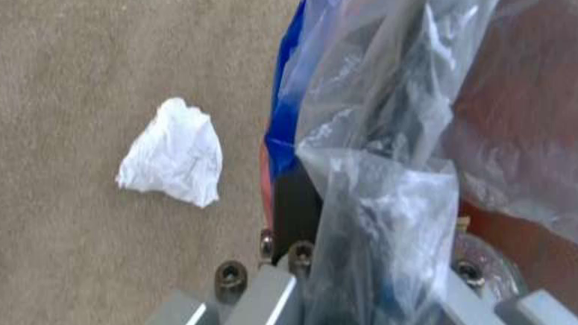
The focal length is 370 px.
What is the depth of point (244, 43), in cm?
46.7
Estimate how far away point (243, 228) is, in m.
0.456
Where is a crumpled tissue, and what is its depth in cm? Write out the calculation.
Pixel: (173, 153)
Edge pixels: (135, 139), (222, 160)
Size in pixels = √((222 - 135)² + (160 - 139)²) = 89 px
Actual size ≈ 9.8 cm
Depth = focal length × actual size / size in pixels = 370 × 9.8 / 89 = 40.7 cm
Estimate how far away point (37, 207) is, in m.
0.364
